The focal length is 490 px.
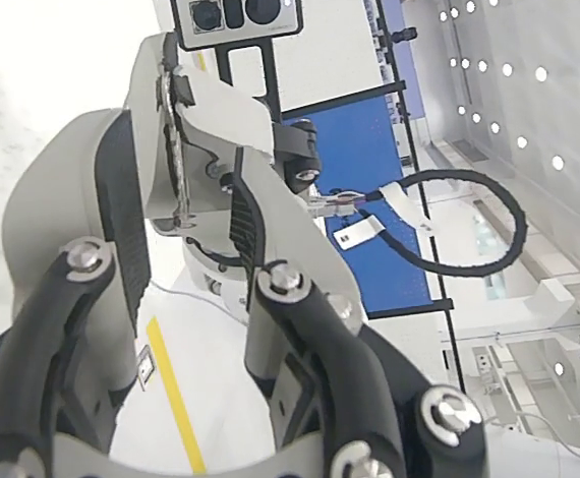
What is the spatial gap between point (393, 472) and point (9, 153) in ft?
1.12

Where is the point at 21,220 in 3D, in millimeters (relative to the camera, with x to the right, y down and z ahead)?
(-53, -3, 91)

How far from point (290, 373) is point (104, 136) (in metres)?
0.06

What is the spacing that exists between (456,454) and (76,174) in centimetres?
8.1

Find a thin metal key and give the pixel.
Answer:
(178, 154)

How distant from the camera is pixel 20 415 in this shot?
0.07 meters

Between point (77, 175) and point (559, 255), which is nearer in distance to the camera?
point (77, 175)

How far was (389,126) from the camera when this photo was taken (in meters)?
3.08

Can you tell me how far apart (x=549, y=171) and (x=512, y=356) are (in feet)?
7.08

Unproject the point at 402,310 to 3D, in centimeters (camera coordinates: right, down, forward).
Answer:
(72.0, 45.5, 344.7)

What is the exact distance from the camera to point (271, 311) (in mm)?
90

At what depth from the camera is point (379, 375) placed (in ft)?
0.27

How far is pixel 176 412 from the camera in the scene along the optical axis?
2073mm

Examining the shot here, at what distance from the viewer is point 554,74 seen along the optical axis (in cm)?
550.1

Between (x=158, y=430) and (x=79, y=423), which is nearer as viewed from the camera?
(x=79, y=423)

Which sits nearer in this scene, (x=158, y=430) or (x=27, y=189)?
(x=27, y=189)

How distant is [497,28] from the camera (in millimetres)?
5957

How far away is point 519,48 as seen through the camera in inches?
230.29
